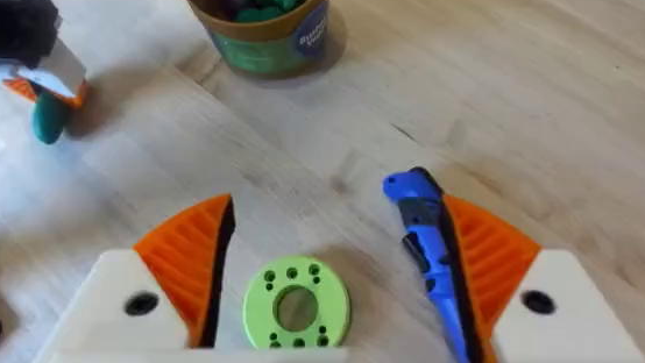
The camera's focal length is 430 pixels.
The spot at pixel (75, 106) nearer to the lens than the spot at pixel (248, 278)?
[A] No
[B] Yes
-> [A]
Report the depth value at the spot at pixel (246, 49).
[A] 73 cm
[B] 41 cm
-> [B]
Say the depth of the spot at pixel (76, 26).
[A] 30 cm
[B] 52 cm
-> [B]
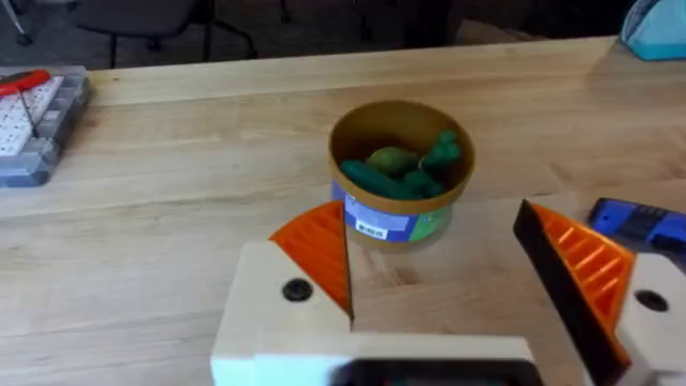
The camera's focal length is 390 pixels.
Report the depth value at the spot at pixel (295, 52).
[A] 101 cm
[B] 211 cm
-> [B]
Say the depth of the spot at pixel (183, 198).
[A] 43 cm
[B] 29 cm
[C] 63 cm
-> [A]
